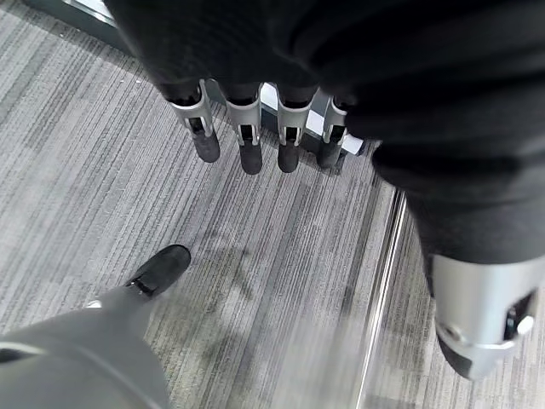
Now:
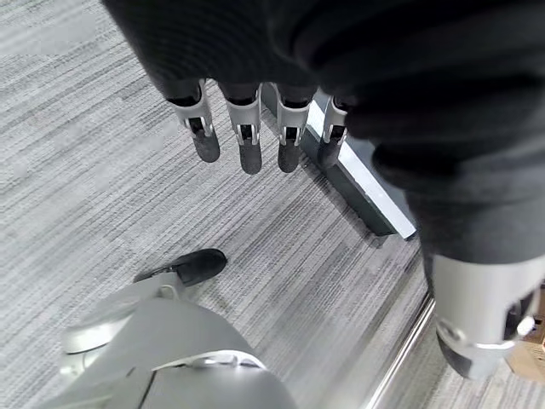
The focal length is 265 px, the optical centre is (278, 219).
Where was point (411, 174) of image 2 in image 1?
on the gripper
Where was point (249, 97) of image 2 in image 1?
on the gripper
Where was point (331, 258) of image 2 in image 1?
[296, 204]
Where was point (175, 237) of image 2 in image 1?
[125, 250]
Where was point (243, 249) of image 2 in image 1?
[203, 232]
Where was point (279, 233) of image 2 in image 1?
[233, 201]
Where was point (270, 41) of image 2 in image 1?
on the gripper
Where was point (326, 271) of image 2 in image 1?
[296, 218]
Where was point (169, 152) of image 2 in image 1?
[74, 166]
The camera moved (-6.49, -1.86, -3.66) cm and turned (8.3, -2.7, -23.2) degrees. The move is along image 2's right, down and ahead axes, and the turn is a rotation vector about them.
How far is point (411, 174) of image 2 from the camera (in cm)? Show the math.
Match in image 1: it moves with the camera, so can't triangulate
Depth ~ 6.1 cm
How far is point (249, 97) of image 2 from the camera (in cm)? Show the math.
Match in image 1: it moves with the camera, so can't triangulate
Depth ~ 12.7 cm
